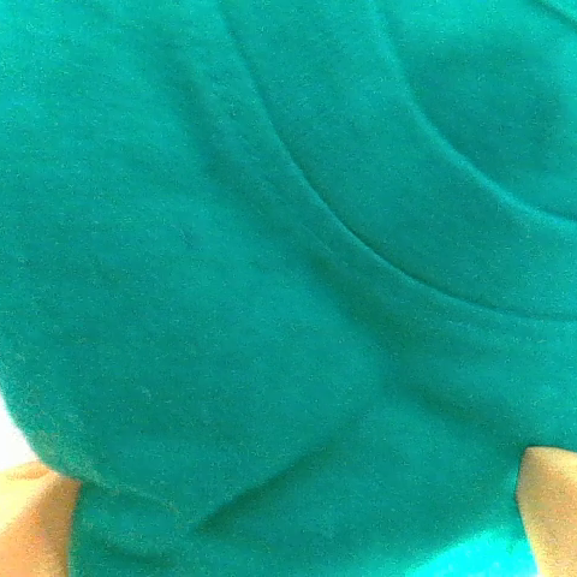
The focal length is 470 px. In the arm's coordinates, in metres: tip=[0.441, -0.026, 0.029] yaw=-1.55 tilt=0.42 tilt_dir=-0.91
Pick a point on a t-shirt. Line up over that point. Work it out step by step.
T-shirt: at (293, 261)
Going straight down, the gripper lands at: (317, 472)
Gap right in the picture ≈ -0.004 m
Gap up in the picture ≈ 0.042 m
Picture right, in the arm's axes = (cos(yaw), sin(yaw)) = (cos(-1.55), sin(-1.55)) = (0.021, -1.000)
Picture up, in the arm's axes = (-sin(yaw), cos(yaw)) = (1.000, 0.021)
Move = gap right × picture right + gap up × picture up = -0.004 × (0.021, -1.000) + 0.042 × (1.000, 0.021) = (0.042, 0.005) m
New position = tip + move = (0.441, -0.026) + (0.042, 0.005) = (0.483, -0.021) m
Length of the move = √(0.042² + 0.005²) = 0.042 m
Lined up to begin with (within 0.02 m)? 0.042 ≥ 0.02, so no
